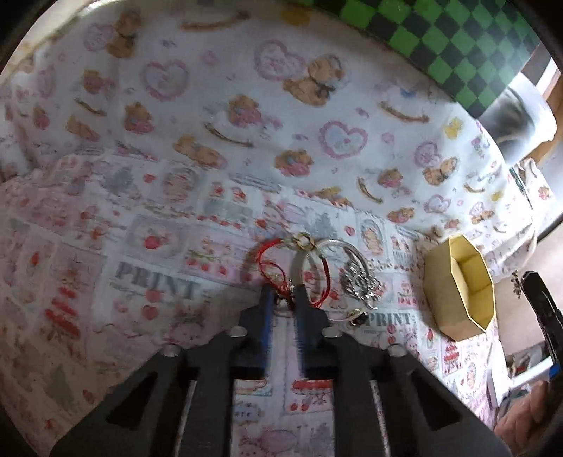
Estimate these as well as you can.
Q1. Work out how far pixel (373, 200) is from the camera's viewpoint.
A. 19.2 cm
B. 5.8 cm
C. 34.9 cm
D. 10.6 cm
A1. A

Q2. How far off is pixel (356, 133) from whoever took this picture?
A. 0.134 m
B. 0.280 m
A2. A

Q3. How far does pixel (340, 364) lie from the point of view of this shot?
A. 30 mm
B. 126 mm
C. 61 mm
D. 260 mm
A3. C

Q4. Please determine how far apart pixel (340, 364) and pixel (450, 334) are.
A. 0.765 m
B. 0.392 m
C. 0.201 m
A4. C

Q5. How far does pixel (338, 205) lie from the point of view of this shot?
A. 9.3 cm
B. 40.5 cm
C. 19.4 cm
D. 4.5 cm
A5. C

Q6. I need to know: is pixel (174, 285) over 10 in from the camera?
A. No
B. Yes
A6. A

